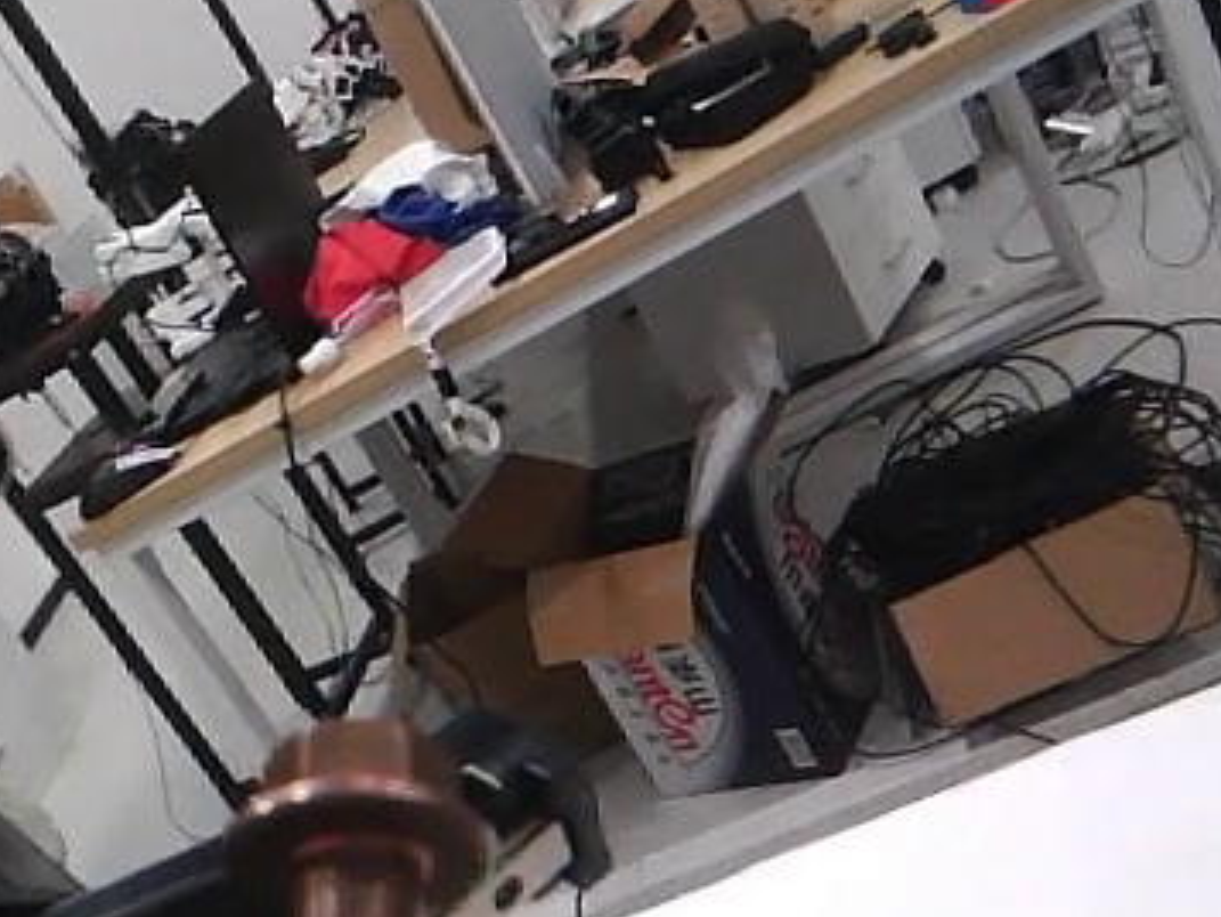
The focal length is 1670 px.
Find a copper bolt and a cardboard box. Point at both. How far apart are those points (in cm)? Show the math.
Copper bolt: at (364, 829), depth ≈ 11.1 cm
Cardboard box: at (1099, 590), depth ≈ 182.4 cm
Gap in the image plane ≈ 80.1 cm
Depth gap = 182.4 - 11.1 = 171.3 cm
Distance = sqrt(gap in the image plane^2 + depth gap^2) = sqrt(80.1^2 + 171.3^2) = 189.1 cm
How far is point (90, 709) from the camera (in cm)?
369.0
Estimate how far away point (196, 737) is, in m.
2.83
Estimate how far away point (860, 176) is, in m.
3.07
